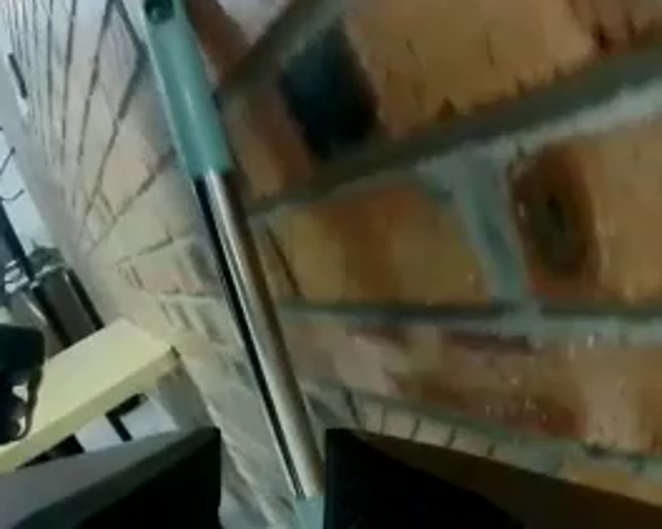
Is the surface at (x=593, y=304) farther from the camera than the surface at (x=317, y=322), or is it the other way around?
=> the surface at (x=317, y=322)
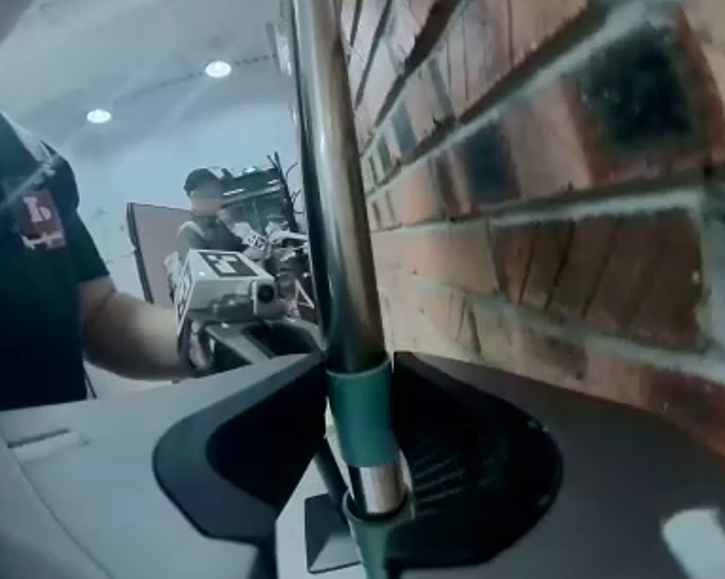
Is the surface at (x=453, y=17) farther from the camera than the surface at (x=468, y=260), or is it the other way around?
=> the surface at (x=468, y=260)
